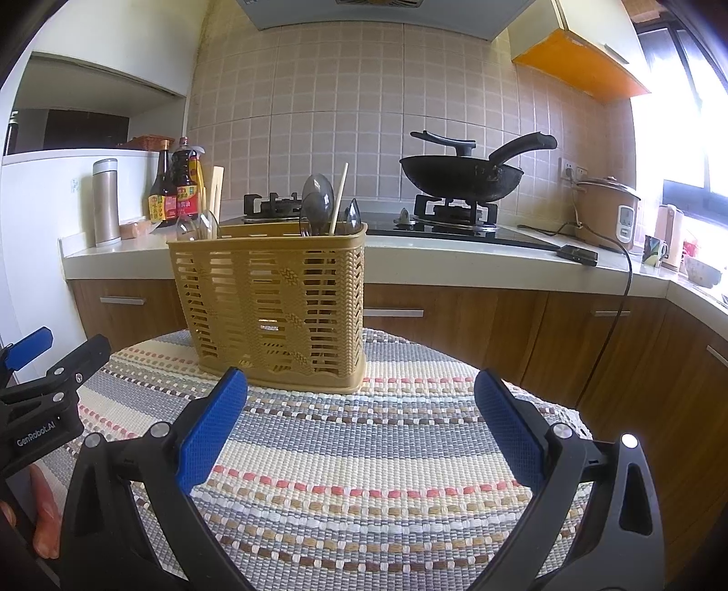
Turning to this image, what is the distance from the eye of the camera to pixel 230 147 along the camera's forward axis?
81.6cm

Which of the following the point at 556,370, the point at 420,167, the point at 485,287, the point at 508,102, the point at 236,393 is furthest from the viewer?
the point at 508,102

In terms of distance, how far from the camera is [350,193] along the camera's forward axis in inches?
35.10

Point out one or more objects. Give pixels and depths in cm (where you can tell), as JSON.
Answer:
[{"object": "striped woven mat", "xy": [364, 455], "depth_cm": 18.5}, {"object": "tan slotted plastic utensil basket", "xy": [278, 305], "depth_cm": 21.9}, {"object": "black wok", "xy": [464, 175], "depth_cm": 51.3}, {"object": "rice cooker", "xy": [608, 212]}]

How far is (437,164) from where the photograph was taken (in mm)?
523

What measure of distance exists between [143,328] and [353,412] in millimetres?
451

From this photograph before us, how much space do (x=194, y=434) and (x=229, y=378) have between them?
0.03 metres

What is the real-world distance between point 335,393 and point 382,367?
0.203 feet

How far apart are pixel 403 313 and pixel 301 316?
20.1cm

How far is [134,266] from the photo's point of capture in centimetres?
35.5

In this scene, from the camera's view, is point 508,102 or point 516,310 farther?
point 508,102

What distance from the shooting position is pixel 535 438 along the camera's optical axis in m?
0.06

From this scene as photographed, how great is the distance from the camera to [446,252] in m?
0.35

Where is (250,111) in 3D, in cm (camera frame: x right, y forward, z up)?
(-39.7, 77.1, 64.7)

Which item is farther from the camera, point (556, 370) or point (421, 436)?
point (556, 370)

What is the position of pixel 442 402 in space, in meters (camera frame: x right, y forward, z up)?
(0.073, 0.236, -0.098)

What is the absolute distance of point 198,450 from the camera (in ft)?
0.20

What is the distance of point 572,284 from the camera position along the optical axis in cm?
36.8
